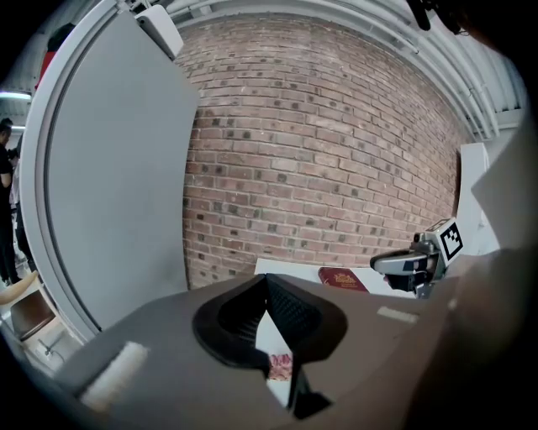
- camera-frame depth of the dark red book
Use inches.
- 18.2 in
